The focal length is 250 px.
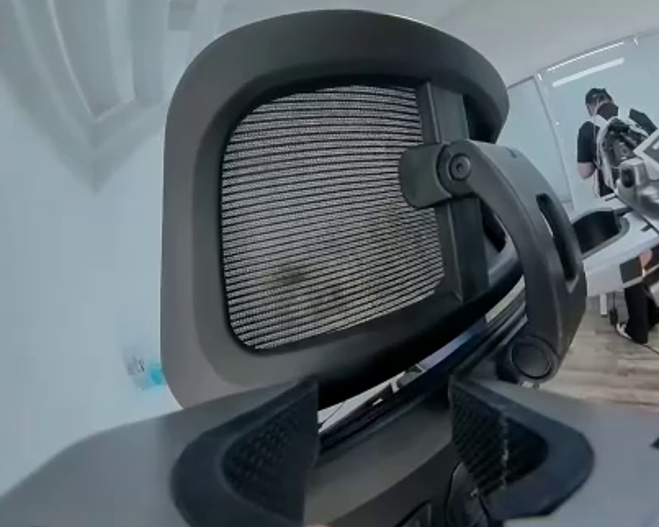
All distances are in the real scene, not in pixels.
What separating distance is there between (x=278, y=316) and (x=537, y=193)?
129 mm

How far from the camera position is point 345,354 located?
10.1cm

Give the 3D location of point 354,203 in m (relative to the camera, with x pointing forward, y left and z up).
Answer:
(0.106, -0.010, 0.026)

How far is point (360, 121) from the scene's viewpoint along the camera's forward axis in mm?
100

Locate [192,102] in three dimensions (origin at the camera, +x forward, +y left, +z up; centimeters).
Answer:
(8.7, 5.9, 6.5)

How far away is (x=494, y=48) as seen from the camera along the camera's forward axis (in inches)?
59.78

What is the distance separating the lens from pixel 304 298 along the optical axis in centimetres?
10.7

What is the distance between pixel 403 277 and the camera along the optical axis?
0.357 ft

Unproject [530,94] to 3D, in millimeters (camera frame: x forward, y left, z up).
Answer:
(1637, -1946, 1727)

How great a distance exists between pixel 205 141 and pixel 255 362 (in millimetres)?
91

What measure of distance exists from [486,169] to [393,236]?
0.051 m

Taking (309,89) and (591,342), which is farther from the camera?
(591,342)

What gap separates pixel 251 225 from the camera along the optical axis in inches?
4.06

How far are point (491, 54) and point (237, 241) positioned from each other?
296.4cm

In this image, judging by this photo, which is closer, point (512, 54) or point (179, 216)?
point (179, 216)

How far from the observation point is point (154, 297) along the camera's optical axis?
955 mm

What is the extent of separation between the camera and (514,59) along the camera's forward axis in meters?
1.514

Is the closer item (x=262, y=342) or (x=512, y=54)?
(x=262, y=342)

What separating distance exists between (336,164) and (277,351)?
8.4cm

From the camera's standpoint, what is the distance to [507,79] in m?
1.744
